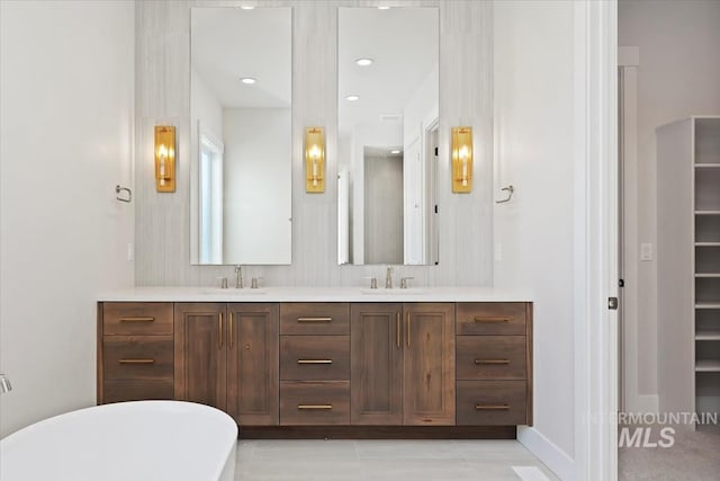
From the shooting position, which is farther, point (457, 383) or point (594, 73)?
point (457, 383)

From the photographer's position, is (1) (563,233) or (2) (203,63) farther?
(2) (203,63)

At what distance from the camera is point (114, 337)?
3.11 metres

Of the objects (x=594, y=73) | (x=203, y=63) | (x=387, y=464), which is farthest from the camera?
(x=203, y=63)

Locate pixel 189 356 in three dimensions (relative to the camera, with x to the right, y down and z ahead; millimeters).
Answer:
(-931, 633, 3133)

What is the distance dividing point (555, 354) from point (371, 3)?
247 centimetres

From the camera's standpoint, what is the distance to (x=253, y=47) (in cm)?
372

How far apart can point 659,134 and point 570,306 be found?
1.71 m

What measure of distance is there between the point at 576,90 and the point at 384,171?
1.43 meters

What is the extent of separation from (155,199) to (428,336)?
194cm

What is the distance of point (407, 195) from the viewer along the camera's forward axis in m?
3.73

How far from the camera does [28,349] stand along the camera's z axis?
2393 mm

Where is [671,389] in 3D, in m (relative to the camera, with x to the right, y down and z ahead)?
(1.92, 0.92, 3.55)

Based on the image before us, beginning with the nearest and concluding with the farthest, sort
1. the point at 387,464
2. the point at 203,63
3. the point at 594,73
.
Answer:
the point at 594,73 → the point at 387,464 → the point at 203,63

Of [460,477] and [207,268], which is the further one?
[207,268]

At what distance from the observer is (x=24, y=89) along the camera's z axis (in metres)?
2.35

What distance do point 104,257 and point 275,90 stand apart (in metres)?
1.48

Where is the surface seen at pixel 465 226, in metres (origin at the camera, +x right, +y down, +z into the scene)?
(0.69, -0.09, 3.77)

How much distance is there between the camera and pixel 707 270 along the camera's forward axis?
12.3ft

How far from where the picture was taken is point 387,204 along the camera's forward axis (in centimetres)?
372

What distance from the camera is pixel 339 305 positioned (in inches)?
125

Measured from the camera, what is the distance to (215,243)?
371 centimetres

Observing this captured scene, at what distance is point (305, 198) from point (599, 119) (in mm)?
1913
